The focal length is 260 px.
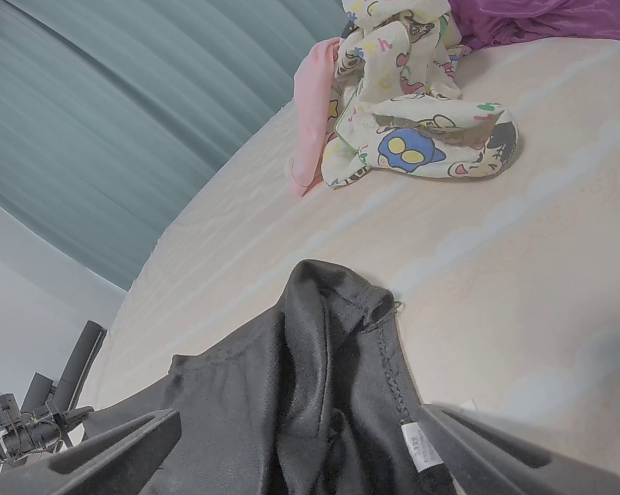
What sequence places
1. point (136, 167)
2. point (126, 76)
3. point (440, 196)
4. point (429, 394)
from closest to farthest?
1. point (429, 394)
2. point (440, 196)
3. point (126, 76)
4. point (136, 167)

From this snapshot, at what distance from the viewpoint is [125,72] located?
3.705 feet

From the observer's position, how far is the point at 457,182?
146 mm

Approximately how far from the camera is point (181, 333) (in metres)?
0.291

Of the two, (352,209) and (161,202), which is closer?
(352,209)

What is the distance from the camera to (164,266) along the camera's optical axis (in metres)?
0.707

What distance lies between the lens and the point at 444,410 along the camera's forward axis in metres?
0.076

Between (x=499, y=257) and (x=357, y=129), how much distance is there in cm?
15.5

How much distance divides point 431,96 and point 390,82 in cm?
3.5

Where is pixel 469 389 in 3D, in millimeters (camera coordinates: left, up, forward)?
(-61, -51, 79)

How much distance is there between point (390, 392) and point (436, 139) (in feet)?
0.505

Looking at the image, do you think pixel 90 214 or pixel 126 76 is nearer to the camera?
pixel 126 76

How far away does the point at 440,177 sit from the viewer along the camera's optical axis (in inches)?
5.90

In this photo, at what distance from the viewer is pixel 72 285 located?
1.719 metres

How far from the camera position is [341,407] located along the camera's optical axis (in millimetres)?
99

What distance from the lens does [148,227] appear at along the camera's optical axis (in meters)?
1.819

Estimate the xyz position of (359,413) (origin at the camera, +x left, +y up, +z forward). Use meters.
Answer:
(-0.022, -0.069, 0.093)

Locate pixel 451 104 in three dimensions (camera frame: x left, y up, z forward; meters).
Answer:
(-0.084, 0.086, 0.136)

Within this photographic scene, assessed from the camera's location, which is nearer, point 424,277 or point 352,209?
point 424,277

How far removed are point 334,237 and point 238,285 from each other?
0.395ft

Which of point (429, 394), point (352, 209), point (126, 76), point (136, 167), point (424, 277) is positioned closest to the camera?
point (429, 394)

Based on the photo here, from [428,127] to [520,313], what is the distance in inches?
4.83

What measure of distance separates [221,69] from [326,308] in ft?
5.108
